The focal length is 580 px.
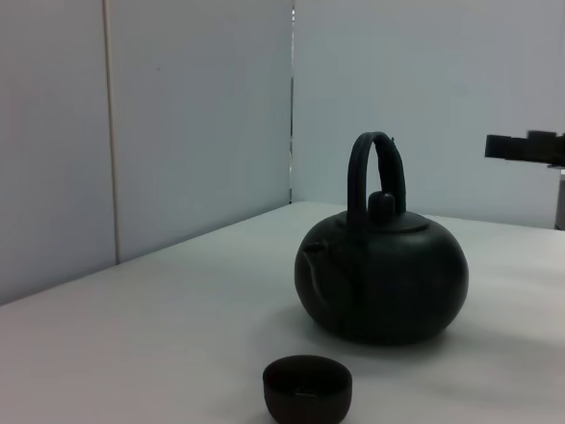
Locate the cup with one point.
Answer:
[307,392]

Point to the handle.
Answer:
(374, 172)

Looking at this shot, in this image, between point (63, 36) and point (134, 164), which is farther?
point (134, 164)

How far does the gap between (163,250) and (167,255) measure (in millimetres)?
24

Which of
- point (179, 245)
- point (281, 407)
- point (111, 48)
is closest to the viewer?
point (281, 407)

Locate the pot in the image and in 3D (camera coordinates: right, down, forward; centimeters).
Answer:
[383, 278], at (7.1, 4.6, 41.4)

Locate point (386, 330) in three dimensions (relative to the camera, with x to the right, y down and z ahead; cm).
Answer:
(7.4, 8.5, 42.4)

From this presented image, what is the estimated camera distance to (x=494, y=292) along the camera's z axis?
1.862 ft

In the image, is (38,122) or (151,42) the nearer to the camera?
(38,122)

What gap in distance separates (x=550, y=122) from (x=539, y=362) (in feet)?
1.600

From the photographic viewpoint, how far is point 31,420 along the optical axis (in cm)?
34.6

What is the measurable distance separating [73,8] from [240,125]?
1.050ft

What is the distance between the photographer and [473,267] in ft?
2.113

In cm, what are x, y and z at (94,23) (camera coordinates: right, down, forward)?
(-18.6, -18.7, 58.0)

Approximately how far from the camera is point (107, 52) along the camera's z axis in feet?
1.965

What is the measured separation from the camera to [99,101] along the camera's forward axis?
0.598 meters

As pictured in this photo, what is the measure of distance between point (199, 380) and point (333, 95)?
636 millimetres

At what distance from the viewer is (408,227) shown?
17.32 inches

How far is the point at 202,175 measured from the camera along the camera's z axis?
770 millimetres

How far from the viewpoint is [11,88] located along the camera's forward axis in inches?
20.07
